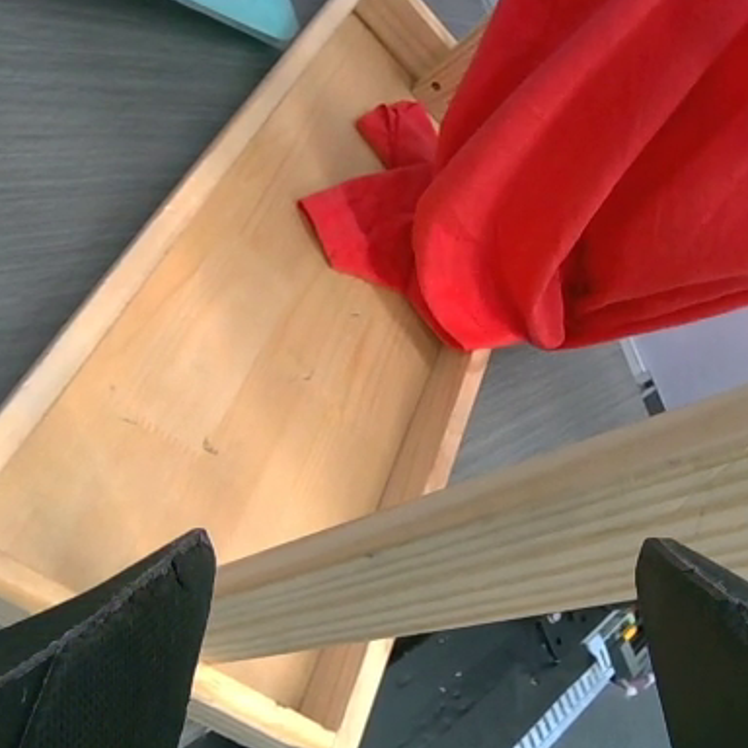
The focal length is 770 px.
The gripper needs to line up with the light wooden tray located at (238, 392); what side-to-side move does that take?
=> Left by 12 centimeters
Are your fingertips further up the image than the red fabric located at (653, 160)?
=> No
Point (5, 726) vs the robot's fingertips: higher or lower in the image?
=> Lower
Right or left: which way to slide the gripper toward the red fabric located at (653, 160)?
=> Right
